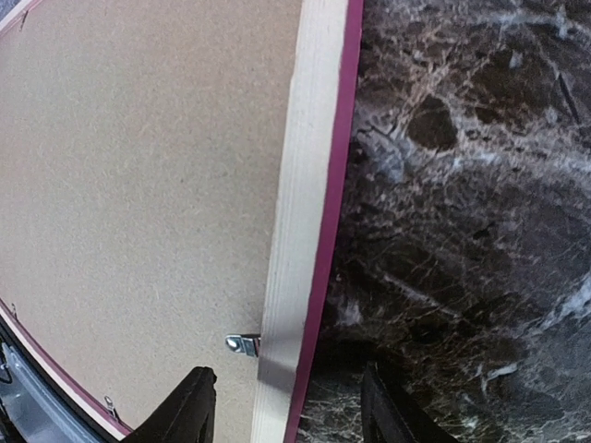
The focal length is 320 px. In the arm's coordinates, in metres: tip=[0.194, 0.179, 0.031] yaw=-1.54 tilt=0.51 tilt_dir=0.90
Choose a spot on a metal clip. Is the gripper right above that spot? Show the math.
Metal clip: at (241, 343)
Going straight down, the gripper lands at: (302, 363)
Error right in the image ≈ -0.028 m
Error up in the image ≈ -0.001 m
Image right, in the arm's axes = (cos(yaw), sin(yaw)) = (cos(-1.54), sin(-1.54)) = (0.031, -1.000)
Image up, in the arm's axes = (-sin(yaw), cos(yaw)) = (1.000, 0.031)
Move = error right * image right + error up * image up = -0.028 * (0.031, -1.000) + (-0.001) * (1.000, 0.031) = (-0.002, 0.028) m
Target = tip + move = (0.194, 0.179) + (-0.002, 0.028) = (0.192, 0.207) m
Distance to move = sqrt((-0.002)^2 + 0.028^2) = 0.028 m
Lined up (within 0.02 m)? 0.028 >= 0.02, so no
